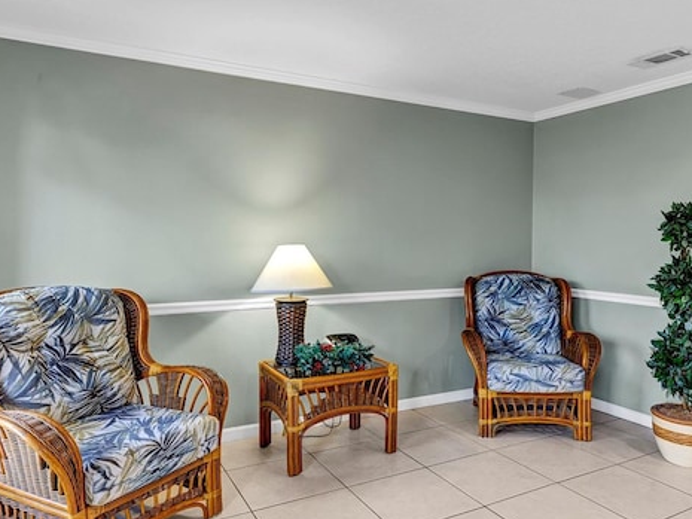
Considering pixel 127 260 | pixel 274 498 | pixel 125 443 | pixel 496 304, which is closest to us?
pixel 125 443

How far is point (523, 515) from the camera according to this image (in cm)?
270

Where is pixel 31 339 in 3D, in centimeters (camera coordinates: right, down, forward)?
(-142, 36, 268)

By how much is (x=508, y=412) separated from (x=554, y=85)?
235 centimetres

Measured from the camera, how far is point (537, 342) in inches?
163

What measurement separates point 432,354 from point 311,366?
151 cm

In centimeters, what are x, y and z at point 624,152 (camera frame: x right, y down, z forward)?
(209, -81, 408)

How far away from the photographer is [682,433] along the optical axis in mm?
3174

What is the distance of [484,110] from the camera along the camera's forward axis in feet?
15.2

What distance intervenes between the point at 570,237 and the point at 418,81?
5.97ft

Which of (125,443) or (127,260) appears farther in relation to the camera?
(127,260)

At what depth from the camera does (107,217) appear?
344 centimetres

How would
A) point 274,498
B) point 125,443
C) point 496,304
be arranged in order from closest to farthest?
1. point 125,443
2. point 274,498
3. point 496,304

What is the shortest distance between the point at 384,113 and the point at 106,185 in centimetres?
201

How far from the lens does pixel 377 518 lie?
8.91 ft

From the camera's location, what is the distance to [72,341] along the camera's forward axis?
281 centimetres

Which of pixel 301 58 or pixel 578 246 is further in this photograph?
pixel 578 246

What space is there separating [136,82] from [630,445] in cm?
387

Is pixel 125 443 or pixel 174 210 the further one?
pixel 174 210

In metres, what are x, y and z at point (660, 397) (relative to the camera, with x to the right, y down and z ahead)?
(2.20, 0.97, 3.82)

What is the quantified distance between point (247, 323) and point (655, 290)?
107 inches

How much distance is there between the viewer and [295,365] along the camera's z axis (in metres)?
3.40

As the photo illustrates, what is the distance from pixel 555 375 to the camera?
3634 mm
